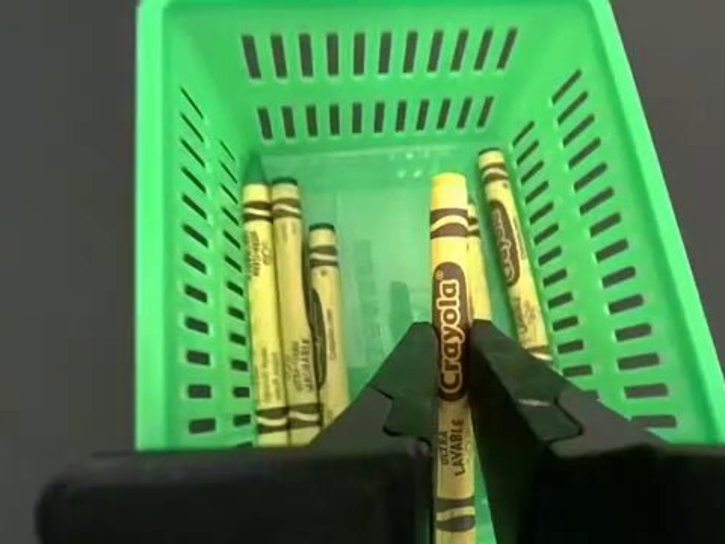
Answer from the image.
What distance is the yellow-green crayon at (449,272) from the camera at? 4.2in
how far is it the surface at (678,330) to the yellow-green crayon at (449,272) 1.9in
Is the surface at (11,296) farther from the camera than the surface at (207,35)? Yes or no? yes
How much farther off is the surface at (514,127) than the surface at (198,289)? 1.6in
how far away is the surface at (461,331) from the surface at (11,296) 5.1in
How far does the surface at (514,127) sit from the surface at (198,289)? 4.1in
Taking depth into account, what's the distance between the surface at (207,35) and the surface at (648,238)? 4.4in
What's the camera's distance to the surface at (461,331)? 4.0in
